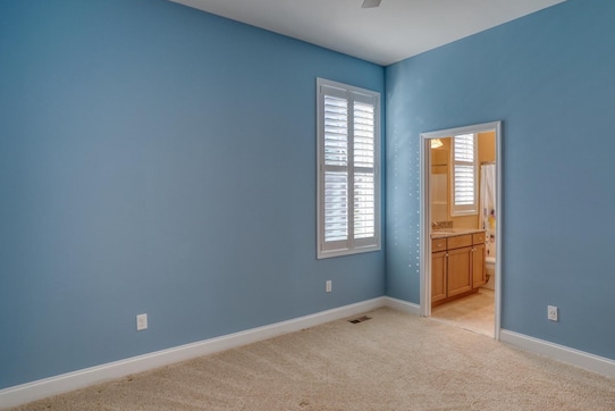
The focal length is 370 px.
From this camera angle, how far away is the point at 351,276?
172 inches

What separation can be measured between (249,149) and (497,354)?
295 centimetres

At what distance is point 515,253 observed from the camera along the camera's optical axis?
344cm

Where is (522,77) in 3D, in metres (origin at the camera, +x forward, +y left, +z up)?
(3.32, -2.00, 1.19)

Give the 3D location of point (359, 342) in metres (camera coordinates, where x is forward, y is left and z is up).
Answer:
(3.58, -0.50, -1.32)

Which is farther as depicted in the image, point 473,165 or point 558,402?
point 473,165

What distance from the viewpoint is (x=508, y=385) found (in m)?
2.74

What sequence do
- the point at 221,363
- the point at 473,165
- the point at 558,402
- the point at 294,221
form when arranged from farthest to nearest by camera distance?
the point at 473,165 → the point at 294,221 → the point at 221,363 → the point at 558,402

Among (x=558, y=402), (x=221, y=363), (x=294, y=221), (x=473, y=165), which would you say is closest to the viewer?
(x=558, y=402)

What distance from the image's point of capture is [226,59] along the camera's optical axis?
3.39m

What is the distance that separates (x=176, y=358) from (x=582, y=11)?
444 cm

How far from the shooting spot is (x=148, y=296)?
10.0 ft

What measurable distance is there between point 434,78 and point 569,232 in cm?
209

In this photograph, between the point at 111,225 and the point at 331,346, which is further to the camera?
the point at 331,346

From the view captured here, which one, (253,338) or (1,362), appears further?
(253,338)

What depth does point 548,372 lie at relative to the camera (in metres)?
2.92

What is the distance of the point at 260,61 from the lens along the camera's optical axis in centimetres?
360

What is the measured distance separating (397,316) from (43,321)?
11.1 feet

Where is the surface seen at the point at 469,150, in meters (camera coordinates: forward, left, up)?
(5.68, -2.55, 0.87)

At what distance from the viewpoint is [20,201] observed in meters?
2.56

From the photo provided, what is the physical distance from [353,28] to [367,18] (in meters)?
0.25

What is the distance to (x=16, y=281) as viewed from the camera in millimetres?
2561

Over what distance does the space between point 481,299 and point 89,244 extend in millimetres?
4652
